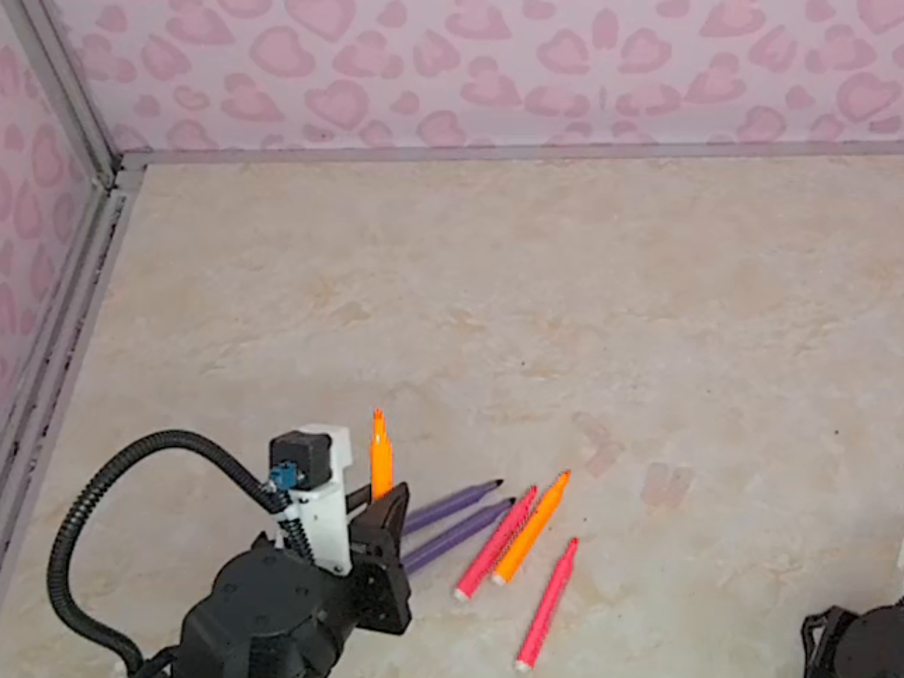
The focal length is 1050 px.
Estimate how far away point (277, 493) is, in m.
0.624
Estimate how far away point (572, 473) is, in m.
0.967
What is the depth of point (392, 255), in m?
1.140
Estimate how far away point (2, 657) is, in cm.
87.2
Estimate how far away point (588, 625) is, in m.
0.885
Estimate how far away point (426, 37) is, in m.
1.144
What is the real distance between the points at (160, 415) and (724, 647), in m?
0.568
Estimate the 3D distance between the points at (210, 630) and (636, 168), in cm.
78.4
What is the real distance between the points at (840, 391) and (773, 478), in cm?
12.6
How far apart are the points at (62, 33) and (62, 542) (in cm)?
76.4
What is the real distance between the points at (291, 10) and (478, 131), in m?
0.254
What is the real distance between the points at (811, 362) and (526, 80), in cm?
44.1
